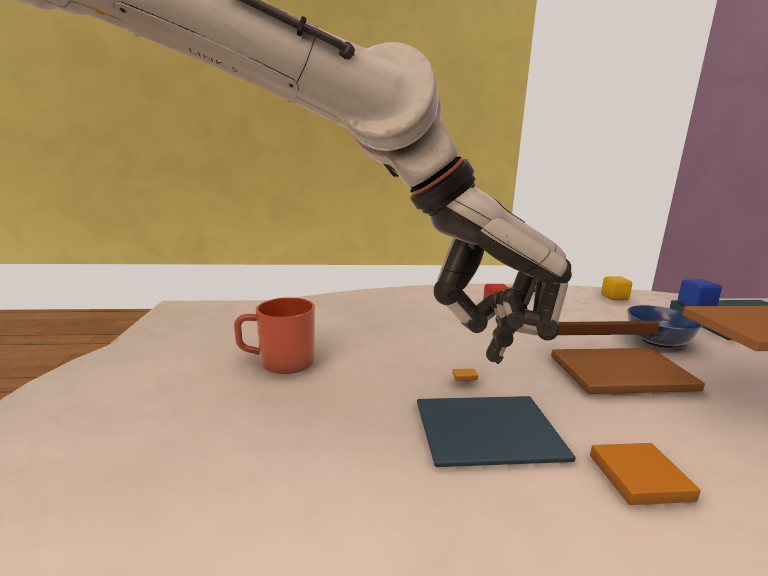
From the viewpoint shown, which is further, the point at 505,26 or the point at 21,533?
the point at 505,26

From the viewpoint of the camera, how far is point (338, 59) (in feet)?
1.133

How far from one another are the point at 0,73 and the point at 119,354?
4.399 metres

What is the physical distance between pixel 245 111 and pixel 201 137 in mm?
462

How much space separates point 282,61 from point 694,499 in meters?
0.562

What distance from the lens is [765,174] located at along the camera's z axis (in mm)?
1597

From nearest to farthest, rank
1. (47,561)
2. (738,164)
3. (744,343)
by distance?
(47,561) → (744,343) → (738,164)

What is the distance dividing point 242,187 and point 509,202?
2.583 m

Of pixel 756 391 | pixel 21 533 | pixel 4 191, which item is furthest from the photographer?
pixel 4 191

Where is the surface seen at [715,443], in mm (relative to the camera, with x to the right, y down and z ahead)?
(405, 190, 523)

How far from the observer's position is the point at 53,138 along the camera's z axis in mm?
3746

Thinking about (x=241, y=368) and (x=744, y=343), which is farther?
(x=241, y=368)

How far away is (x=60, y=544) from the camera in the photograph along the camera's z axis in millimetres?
370

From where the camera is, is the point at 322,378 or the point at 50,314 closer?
the point at 322,378

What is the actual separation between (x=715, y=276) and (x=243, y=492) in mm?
2089

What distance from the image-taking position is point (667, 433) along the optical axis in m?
0.540

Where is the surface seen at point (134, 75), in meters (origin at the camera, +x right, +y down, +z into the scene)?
(-2.125, -1.810, 3.651)

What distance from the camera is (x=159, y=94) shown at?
3710 mm

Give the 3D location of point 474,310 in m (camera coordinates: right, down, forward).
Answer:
(0.101, 0.025, 0.478)

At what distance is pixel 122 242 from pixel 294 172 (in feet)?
5.801

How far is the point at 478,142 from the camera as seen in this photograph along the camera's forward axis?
4057mm

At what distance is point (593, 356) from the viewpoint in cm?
70.3

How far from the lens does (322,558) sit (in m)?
0.363
